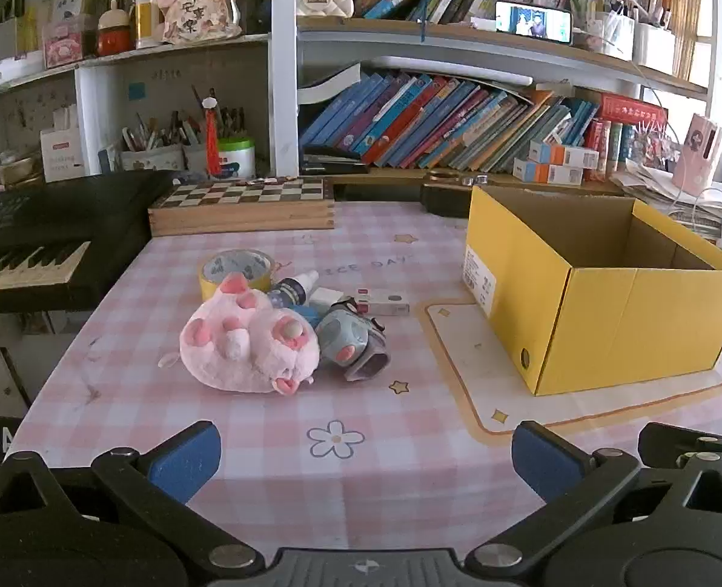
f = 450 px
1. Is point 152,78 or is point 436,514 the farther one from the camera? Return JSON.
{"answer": "point 152,78"}
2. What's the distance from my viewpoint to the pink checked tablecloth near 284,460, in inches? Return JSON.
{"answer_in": 11.4}
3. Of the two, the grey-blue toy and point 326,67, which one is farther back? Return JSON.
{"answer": "point 326,67"}
